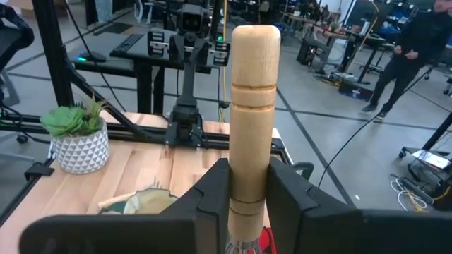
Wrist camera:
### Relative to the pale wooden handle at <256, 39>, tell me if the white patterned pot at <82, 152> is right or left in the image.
Left

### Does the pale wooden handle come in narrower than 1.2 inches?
Yep

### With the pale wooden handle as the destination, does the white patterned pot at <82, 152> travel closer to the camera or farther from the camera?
Closer

